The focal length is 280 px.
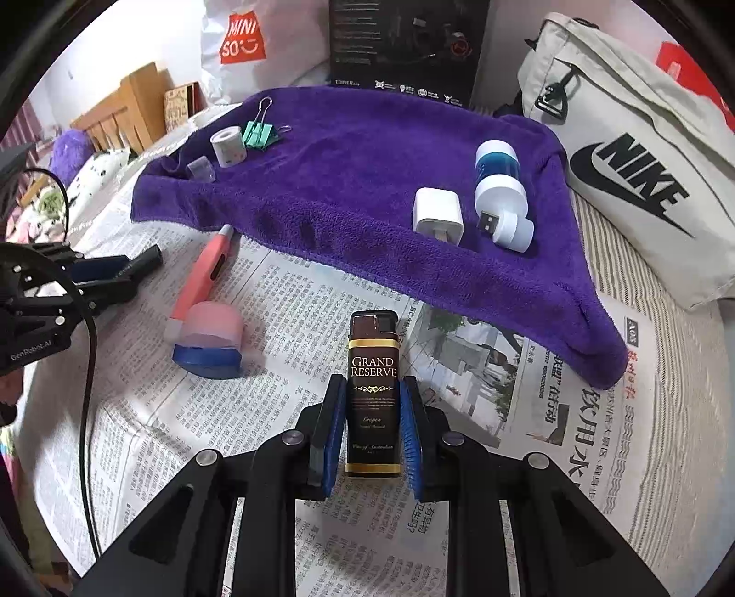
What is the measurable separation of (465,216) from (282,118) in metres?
0.241

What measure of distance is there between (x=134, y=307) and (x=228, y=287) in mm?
79

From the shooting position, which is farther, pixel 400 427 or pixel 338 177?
pixel 338 177

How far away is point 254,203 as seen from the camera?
139 millimetres

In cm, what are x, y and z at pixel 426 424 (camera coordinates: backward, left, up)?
(-8.5, -1.7, -3.6)

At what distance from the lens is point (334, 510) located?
9.5 cm

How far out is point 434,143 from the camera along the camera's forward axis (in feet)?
0.753

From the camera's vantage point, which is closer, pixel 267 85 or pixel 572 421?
pixel 572 421

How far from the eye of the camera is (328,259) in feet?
0.496

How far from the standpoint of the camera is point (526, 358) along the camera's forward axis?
13.4 centimetres

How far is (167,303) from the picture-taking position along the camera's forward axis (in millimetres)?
146

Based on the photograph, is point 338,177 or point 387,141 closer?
point 338,177

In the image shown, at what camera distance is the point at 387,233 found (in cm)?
12.4

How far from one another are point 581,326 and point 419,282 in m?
0.085

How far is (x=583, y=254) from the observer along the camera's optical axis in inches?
4.92

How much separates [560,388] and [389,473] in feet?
0.328

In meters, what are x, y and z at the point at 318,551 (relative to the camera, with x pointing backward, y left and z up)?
(-0.084, 0.023, -0.098)
